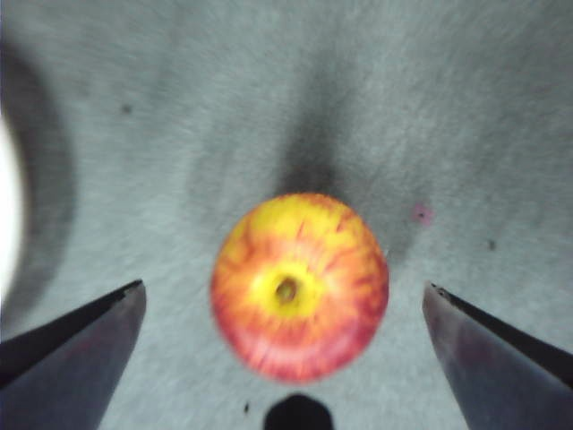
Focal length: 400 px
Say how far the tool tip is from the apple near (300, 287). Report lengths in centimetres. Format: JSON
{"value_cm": 1.4}
